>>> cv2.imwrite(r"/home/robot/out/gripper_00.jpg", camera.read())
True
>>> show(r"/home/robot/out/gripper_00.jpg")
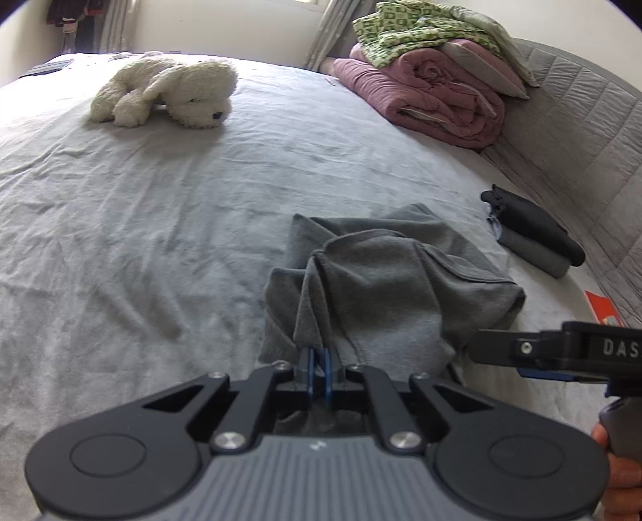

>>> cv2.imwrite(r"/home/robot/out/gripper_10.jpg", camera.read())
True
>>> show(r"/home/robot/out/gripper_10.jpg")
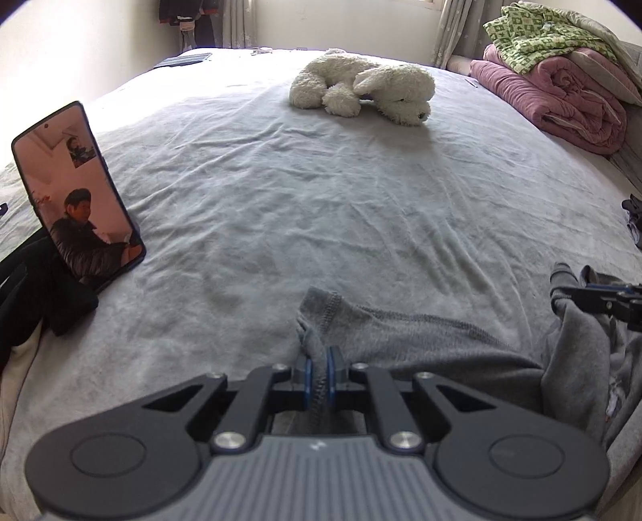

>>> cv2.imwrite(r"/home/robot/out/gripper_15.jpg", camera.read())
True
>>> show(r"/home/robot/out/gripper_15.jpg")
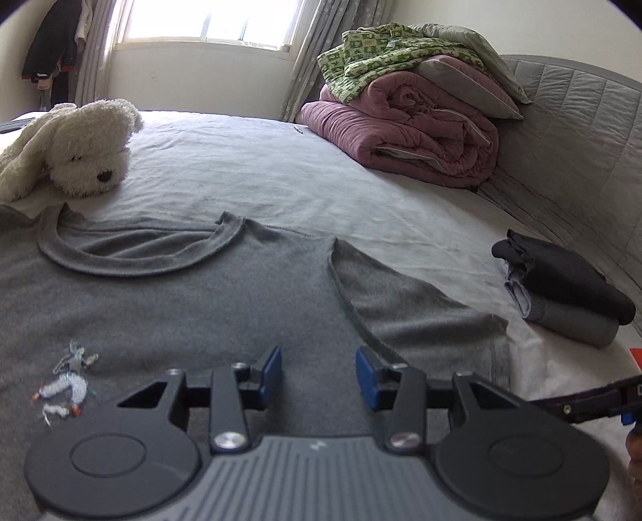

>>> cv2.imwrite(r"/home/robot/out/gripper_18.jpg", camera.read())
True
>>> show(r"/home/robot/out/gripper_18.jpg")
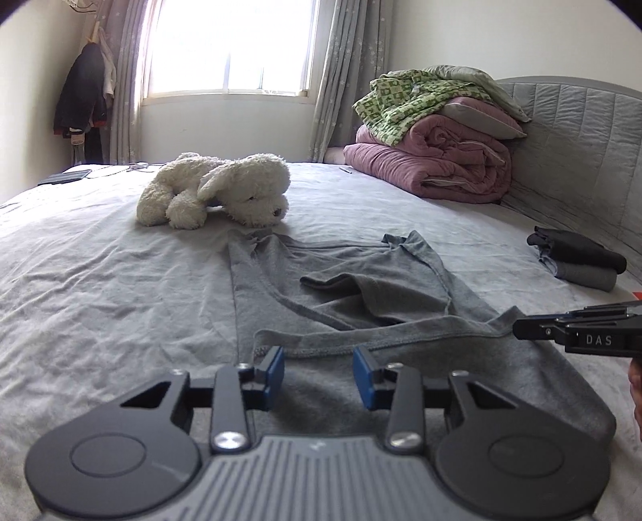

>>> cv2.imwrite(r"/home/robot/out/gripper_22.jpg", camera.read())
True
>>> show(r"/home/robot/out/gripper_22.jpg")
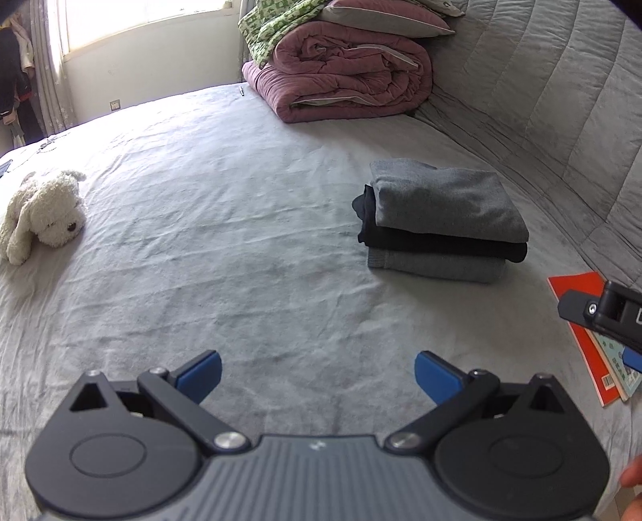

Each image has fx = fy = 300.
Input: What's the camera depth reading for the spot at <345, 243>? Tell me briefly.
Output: Maybe 41.6 centimeters.
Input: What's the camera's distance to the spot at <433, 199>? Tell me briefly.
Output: Somewhere near 32.0 centimeters.
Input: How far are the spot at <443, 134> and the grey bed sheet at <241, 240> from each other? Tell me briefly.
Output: approx 67.3 centimeters
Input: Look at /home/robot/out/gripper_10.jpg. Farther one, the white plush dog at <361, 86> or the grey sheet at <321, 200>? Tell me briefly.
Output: Looks like the white plush dog.
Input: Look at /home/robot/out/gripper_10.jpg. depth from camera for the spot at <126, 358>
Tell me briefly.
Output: Roughly 17.5 centimeters.
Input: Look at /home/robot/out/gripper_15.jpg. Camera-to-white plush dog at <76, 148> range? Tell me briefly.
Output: Estimated at 23.5 centimeters.
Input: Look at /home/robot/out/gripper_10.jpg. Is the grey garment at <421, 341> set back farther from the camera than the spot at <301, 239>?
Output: no
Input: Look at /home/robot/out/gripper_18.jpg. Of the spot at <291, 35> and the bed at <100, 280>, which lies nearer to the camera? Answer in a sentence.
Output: The bed at <100, 280> is closest.
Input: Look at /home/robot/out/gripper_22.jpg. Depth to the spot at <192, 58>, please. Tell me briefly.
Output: 160.3 centimeters from the camera.
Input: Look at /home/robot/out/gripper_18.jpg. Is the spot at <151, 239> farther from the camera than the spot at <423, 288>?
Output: yes
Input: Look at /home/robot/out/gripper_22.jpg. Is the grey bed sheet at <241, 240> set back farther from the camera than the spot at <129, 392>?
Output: yes
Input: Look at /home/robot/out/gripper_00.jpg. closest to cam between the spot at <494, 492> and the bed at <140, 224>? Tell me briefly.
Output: Should be the spot at <494, 492>.
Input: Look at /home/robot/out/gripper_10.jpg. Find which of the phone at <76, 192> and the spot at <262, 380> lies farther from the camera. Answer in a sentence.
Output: The more distant is the phone at <76, 192>.
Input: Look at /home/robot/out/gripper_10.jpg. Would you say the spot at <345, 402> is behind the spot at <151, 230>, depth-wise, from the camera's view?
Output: no
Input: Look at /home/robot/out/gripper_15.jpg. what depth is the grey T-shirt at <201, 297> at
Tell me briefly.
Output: About 18.9 centimeters.
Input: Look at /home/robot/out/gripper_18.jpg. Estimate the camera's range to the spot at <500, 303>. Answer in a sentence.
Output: The spot at <500, 303> sits about 31.9 centimeters away.
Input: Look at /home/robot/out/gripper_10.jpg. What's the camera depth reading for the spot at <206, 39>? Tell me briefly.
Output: Roughly 165.9 centimeters from the viewpoint.
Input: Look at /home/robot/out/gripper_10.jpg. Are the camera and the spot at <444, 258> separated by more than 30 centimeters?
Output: no
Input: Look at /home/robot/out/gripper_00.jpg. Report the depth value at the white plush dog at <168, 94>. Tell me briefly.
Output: 35.9 centimeters or so.
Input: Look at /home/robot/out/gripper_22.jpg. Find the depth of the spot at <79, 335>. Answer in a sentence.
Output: The depth is 29.3 centimeters.
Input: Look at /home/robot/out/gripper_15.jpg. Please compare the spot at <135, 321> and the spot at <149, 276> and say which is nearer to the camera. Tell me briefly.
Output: The spot at <135, 321>, I think.
